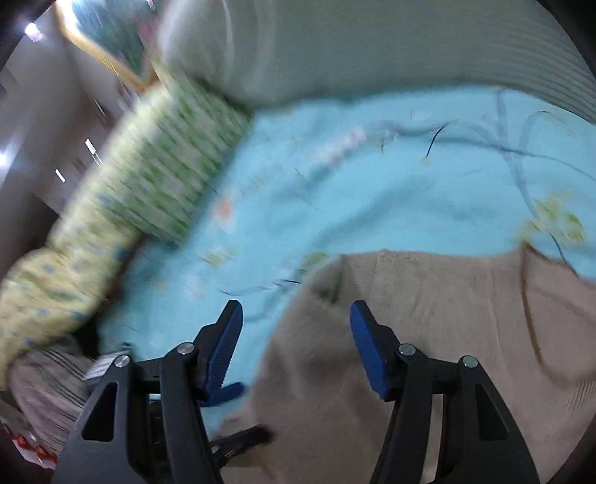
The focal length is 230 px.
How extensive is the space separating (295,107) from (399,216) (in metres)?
0.246

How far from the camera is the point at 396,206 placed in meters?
0.168

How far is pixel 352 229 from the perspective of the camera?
0.189m

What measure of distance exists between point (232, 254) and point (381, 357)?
0.256m

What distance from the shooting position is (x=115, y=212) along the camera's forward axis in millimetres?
354

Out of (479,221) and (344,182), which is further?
(344,182)

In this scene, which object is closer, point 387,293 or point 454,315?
point 454,315

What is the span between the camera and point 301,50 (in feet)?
0.659

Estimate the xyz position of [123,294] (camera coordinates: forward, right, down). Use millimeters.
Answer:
(450, -433, 115)

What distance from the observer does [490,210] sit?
115 mm

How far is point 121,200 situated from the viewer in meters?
0.349

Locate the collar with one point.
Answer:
[529,297]

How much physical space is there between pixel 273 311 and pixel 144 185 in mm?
353

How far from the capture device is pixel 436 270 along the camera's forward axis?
134mm

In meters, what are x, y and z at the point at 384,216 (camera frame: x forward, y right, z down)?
(0.172, 0.070, -0.025)

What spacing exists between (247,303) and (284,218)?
9.9 cm

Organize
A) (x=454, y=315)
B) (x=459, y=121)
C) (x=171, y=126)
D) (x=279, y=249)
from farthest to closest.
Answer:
1. (x=171, y=126)
2. (x=279, y=249)
3. (x=459, y=121)
4. (x=454, y=315)

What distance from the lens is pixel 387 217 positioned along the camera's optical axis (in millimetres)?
170
